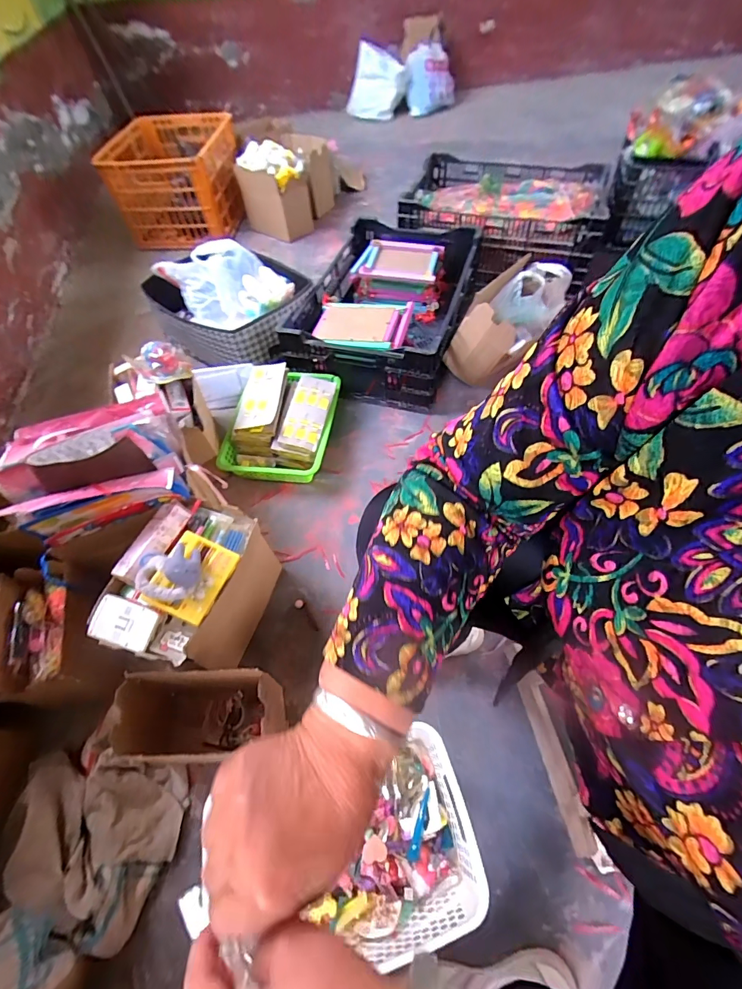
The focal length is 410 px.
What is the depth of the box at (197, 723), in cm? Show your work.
Edge pixels: (106, 728), (288, 724)
True span ≈ 27.2 cm
Span in pixels = √((288 - 106)² + (728 - 724)²) = 182 px
Distance = focal length · true span / span in pixels = 410 · 27.2 / 182 = 61.3 cm
